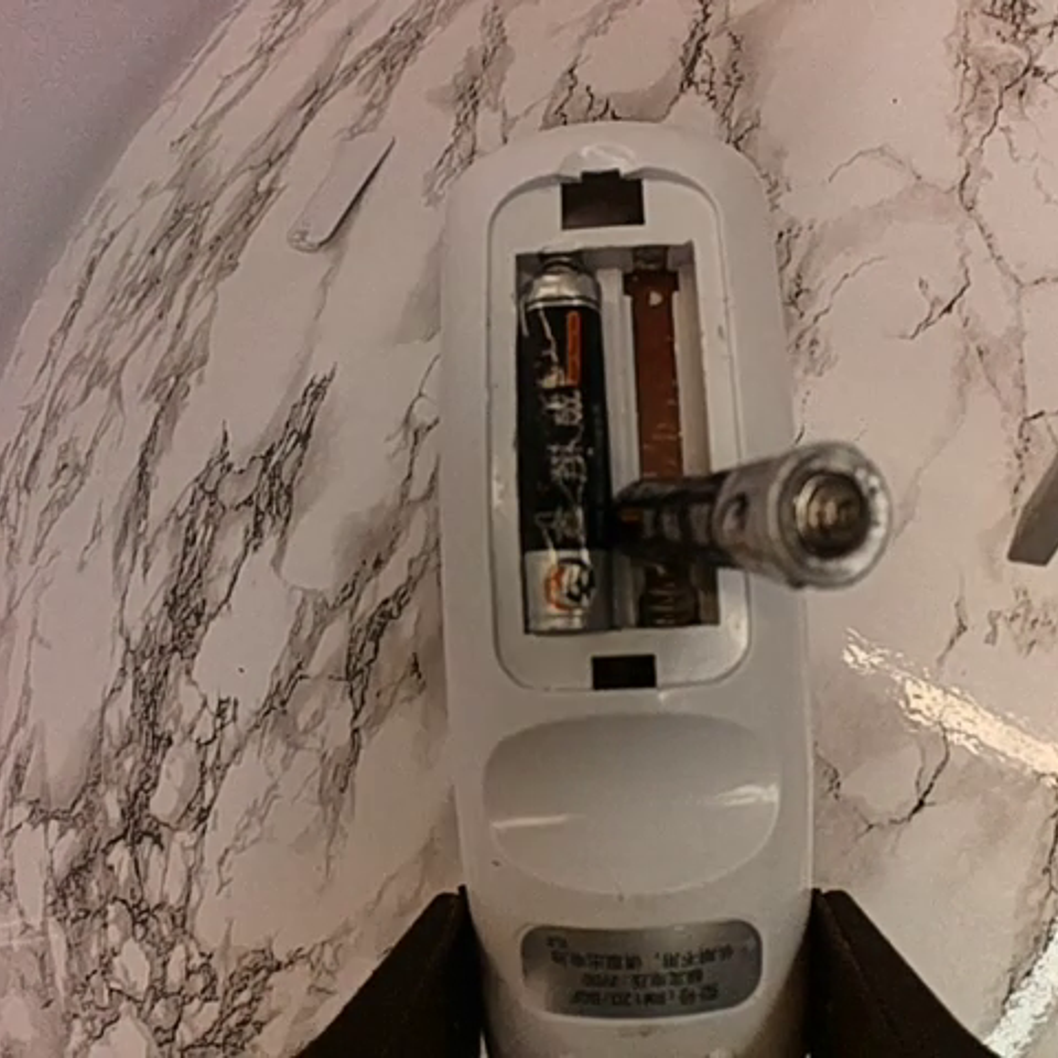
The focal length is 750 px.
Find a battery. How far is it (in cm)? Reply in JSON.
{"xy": [565, 461], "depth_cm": 8.1}
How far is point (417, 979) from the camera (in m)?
0.070
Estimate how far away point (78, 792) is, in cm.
25.3
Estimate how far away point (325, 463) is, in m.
0.240
